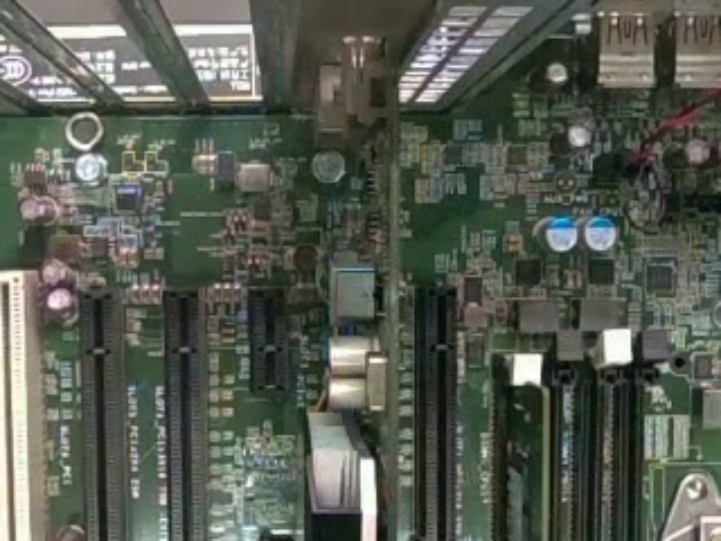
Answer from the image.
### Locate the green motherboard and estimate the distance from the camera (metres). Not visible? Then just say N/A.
<174, 231>, 0.217 meters

